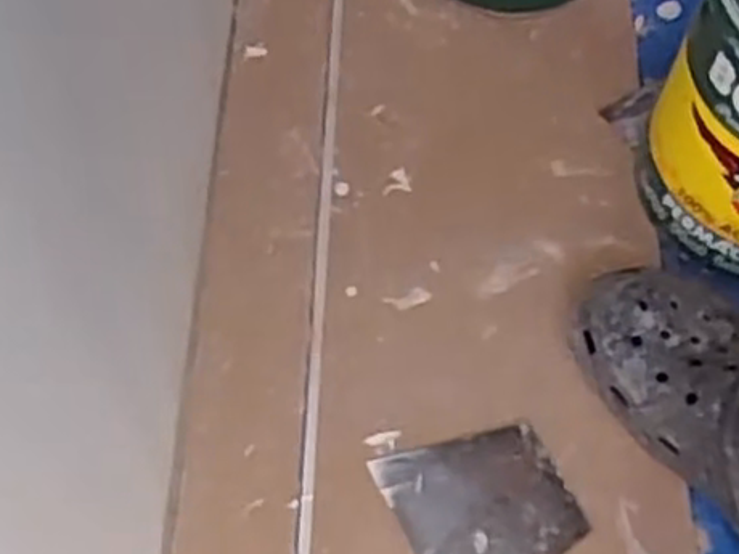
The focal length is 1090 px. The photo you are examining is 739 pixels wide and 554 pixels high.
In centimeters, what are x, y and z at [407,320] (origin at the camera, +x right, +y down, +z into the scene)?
(2.4, 2.8, 69.9)

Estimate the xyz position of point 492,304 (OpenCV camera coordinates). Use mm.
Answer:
(78, 17, 705)

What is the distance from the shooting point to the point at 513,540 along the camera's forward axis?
2.059 ft

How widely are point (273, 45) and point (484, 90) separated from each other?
0.16m

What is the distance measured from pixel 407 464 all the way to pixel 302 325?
115 millimetres

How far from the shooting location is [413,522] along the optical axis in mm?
633

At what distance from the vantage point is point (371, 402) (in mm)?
670

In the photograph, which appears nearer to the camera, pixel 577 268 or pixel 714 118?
pixel 714 118

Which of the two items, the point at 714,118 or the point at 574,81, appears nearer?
the point at 714,118

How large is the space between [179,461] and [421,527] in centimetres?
14.9

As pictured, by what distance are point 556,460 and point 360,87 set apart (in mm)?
304

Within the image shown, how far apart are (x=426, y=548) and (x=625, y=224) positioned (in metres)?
0.26

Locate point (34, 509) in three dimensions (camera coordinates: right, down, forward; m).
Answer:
(-0.237, 0.165, 0.764)

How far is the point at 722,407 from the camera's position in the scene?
60.2 cm

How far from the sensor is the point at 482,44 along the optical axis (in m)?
0.82

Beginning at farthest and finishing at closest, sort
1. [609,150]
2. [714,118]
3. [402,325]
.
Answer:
[609,150], [402,325], [714,118]

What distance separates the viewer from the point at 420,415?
0.67 m

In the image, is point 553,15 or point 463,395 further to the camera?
point 553,15

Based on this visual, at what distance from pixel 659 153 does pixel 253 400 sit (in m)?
0.30

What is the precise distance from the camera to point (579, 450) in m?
0.66

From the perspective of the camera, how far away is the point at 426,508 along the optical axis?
63.7cm

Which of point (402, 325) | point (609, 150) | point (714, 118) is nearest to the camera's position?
point (714, 118)

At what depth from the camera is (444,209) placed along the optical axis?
742 millimetres
